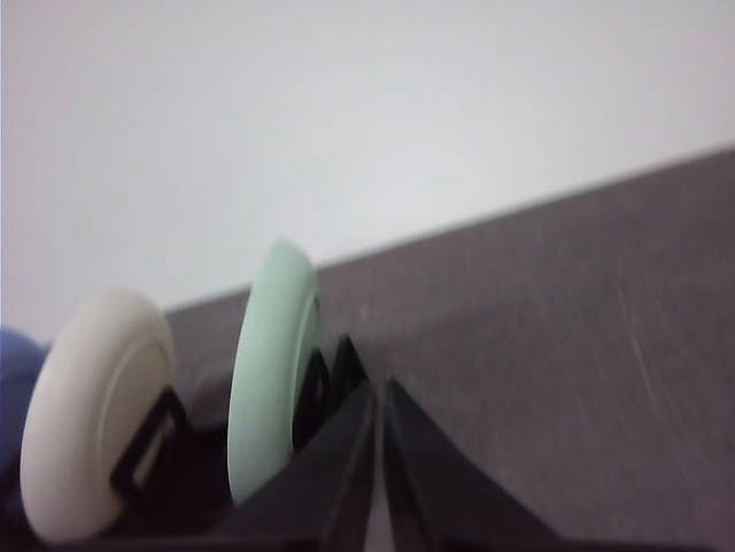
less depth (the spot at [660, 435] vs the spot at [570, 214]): the spot at [660, 435]
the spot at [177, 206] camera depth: 77.4 centimetres
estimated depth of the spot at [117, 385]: 37.4 centimetres
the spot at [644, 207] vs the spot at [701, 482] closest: the spot at [701, 482]
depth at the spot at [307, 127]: 71.4 centimetres
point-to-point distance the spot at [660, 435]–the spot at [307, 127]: 55.7 centimetres
